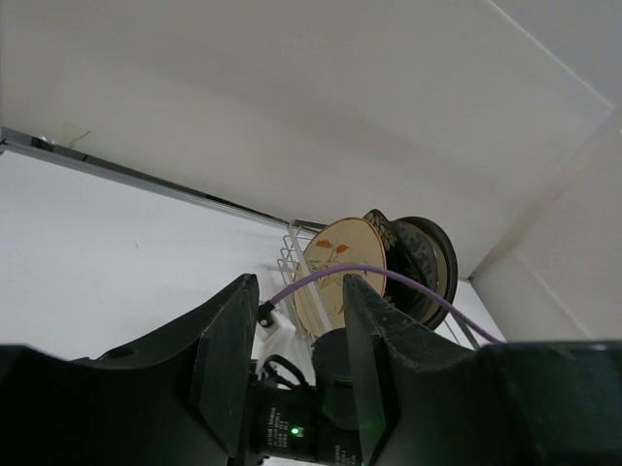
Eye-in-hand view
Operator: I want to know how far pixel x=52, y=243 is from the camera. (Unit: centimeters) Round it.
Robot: 53 centimeters
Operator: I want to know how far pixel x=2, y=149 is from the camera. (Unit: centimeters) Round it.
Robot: 61 centimeters
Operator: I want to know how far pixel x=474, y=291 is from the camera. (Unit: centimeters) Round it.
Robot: 105 centimeters
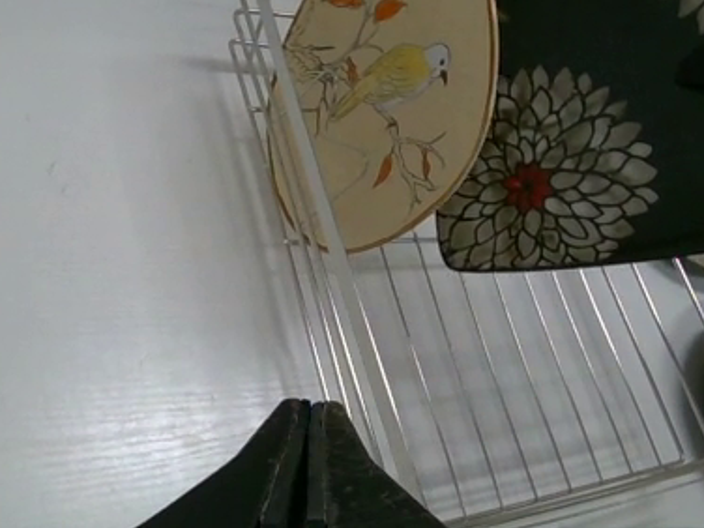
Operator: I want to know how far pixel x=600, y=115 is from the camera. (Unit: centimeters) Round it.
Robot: 42 centimeters
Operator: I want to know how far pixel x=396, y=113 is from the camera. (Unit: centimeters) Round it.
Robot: 45 centimeters
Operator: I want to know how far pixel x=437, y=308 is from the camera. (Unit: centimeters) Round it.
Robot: 53 centimeters
